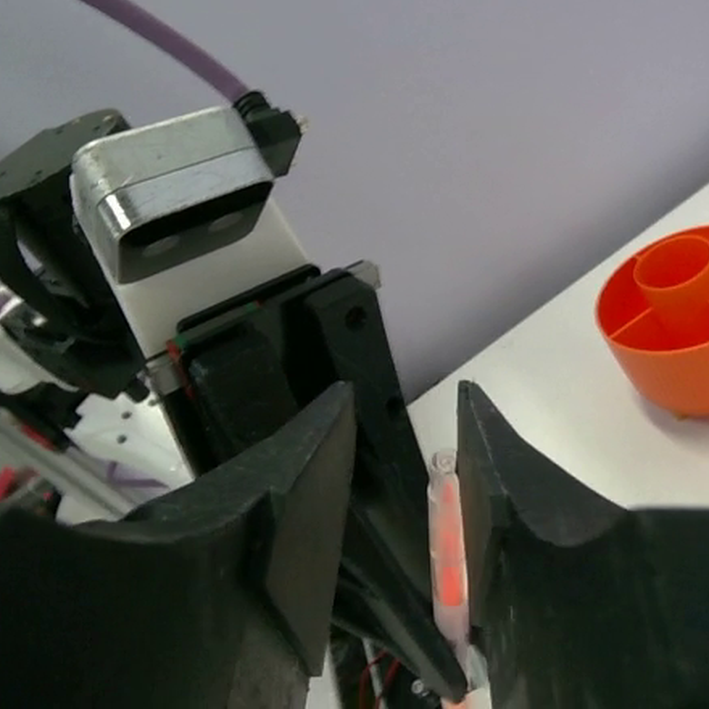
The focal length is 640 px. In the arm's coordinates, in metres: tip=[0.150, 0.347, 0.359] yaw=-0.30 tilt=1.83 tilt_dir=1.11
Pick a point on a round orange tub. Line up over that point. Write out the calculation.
Round orange tub: pixel (698, 315)
Going straight down, the gripper lands: below the picture
Gap right in the picture: about 0.090 m
Gap up in the picture: about 0.293 m
Picture right, in the arm's axes = (cos(yaw), sin(yaw)) = (cos(-0.30), sin(-0.30)) = (0.955, -0.296)
Picture up, in the arm's axes = (-sin(yaw), cos(yaw)) = (0.296, 0.955)
Move = gap right * picture right + gap up * picture up = 0.090 * (0.955, -0.296) + 0.293 * (0.296, 0.955) = (0.173, 0.253) m
Goal = tip + move = (0.150, 0.347) + (0.173, 0.253) = (0.323, 0.600) m
Distance to move = sqrt(0.173^2 + 0.253^2) = 0.306 m
Lined up before the move (within 0.02 m)? 0.306 >= 0.02, so no
